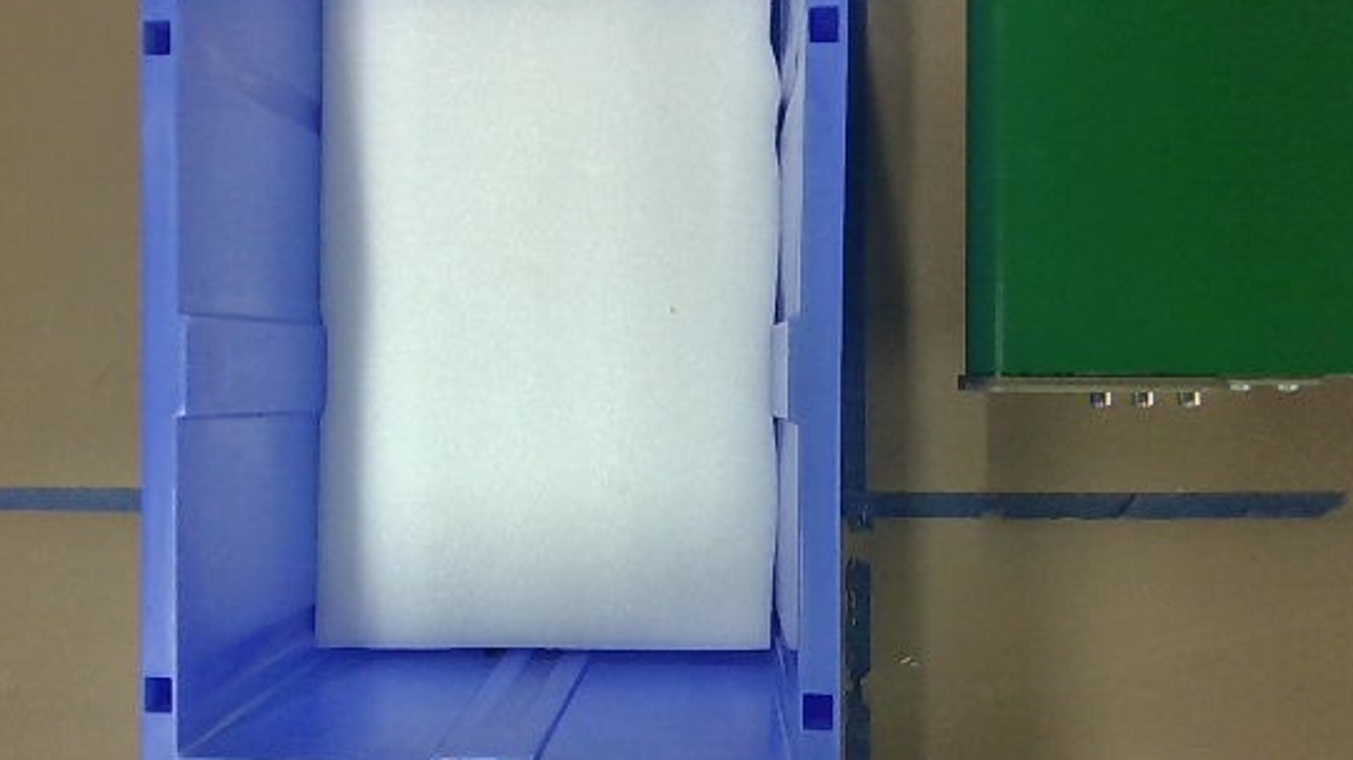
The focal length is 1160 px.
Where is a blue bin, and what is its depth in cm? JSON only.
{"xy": [248, 708], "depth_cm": 37.1}
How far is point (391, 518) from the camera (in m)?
0.430
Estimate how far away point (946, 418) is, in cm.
44.7
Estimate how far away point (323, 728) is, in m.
0.358
